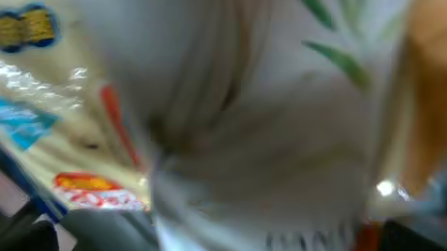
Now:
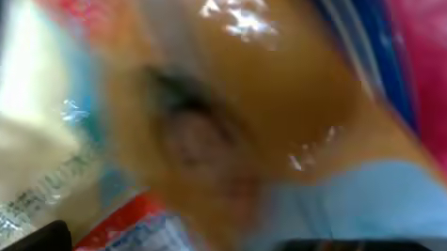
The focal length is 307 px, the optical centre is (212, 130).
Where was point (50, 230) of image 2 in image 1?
on the gripper
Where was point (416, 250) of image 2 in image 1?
on the gripper
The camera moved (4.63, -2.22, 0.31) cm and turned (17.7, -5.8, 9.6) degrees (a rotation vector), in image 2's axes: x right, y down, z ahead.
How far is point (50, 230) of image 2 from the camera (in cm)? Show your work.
Same point in image 1: it moves with the camera, so can't triangulate
Depth ≈ 8.4 cm
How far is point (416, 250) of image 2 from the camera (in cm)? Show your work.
Same point in image 1: it moves with the camera, so can't triangulate
Depth ≈ 7.2 cm
